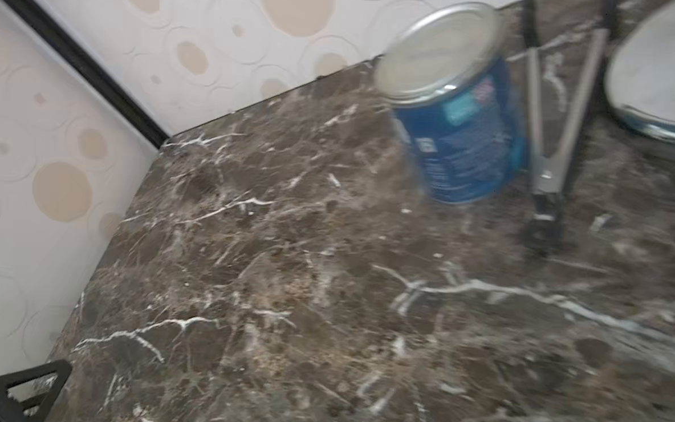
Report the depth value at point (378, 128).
Roughly 46.1 cm.
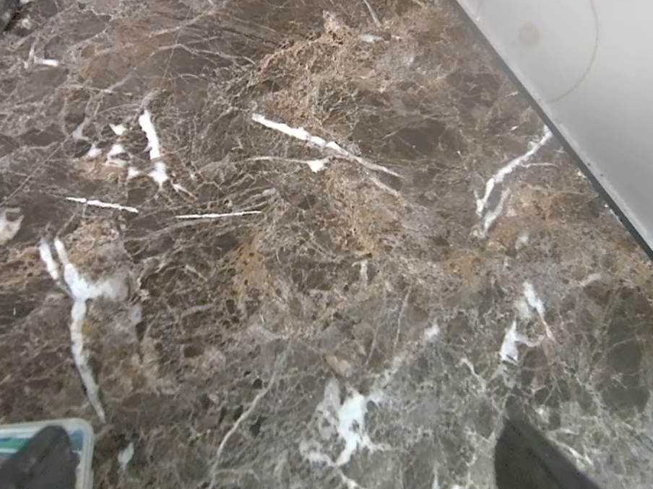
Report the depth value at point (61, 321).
Roughly 18.6 cm.
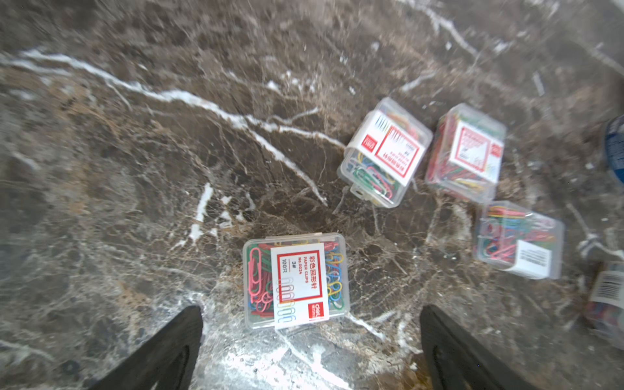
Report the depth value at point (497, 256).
Roughly 18.1 cm.
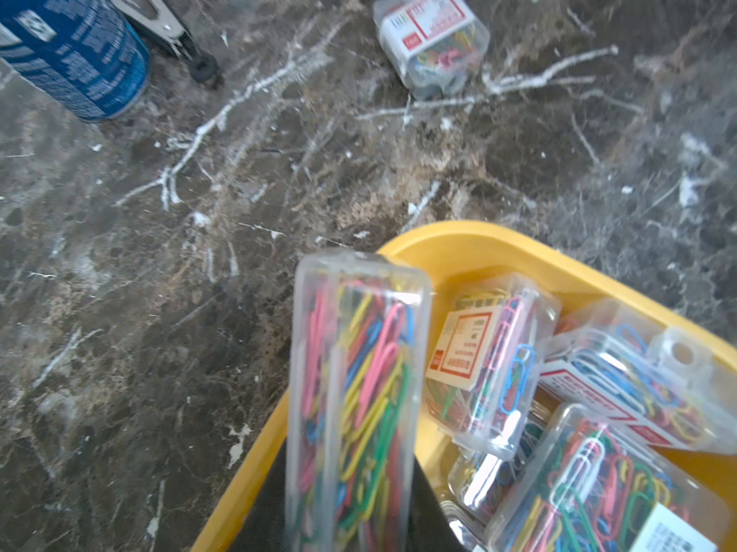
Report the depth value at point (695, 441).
Roughly 11.4 cm.
